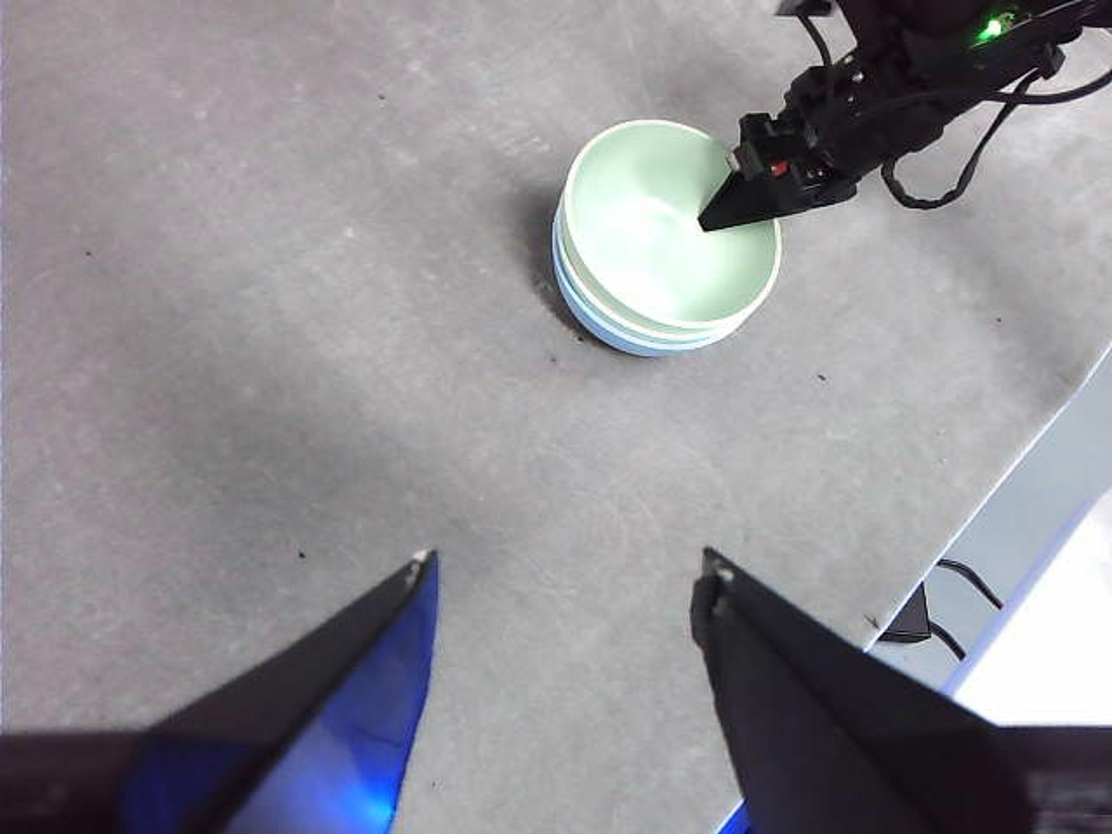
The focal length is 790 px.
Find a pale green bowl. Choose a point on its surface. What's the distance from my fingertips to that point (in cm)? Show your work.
Where the fingertips would meet: at (568, 577), depth ≈ 13.3 cm
Pale green bowl: at (643, 181), depth ≈ 52.0 cm
Forward = object depth − fingertip depth = 52.0 − 13.3 = 38.7 cm
Right of the fingertips ≈ 4.9 cm
Down from the fingertips ≈ -18.3 cm
Straight-line distance = √(forward² + right² + down²) = √(38.7² + 4.9² + (-18.3)²) = 43.1 cm
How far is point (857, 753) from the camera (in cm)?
7.6
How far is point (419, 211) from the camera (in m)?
0.544
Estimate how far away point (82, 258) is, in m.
0.490
